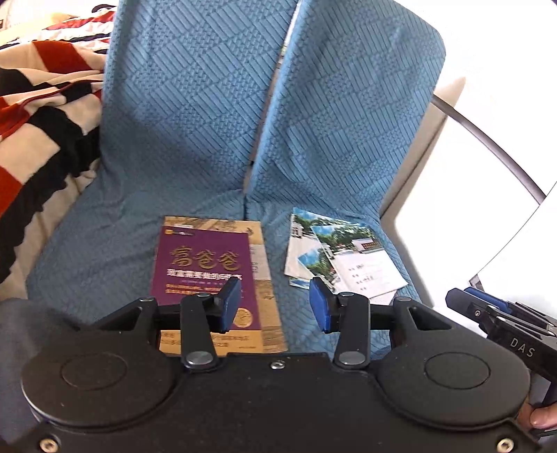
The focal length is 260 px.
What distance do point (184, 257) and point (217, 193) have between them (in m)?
0.215

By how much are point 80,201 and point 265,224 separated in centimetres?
40.2

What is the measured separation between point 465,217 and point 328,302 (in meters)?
0.577

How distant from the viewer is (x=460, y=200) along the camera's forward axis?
20.00 inches

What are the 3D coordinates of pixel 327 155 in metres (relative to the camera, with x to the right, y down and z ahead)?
(0.114, -0.142, 0.559)

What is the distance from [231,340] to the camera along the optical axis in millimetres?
316

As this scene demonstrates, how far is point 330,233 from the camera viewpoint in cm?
57.4

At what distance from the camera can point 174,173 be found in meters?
0.547

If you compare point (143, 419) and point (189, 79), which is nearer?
point (143, 419)

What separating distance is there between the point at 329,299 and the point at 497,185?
55.9cm

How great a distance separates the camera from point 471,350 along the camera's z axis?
50 millimetres

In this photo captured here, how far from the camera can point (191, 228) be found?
46.9cm

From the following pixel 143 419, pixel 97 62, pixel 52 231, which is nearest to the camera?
pixel 143 419

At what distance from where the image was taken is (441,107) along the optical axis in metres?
0.553

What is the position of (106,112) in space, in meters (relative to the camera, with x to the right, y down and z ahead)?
(-0.367, -0.233, 0.442)

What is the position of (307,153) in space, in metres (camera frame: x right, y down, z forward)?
(0.068, -0.141, 0.539)

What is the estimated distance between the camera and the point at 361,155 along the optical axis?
0.572 m

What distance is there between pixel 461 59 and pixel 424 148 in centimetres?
29.9

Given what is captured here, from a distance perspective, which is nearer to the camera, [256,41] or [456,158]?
[256,41]

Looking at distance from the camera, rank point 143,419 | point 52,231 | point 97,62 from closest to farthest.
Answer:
point 143,419
point 52,231
point 97,62

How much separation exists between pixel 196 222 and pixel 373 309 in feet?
1.431

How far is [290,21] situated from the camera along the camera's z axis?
37.8 centimetres

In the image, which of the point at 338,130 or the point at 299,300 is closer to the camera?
the point at 299,300
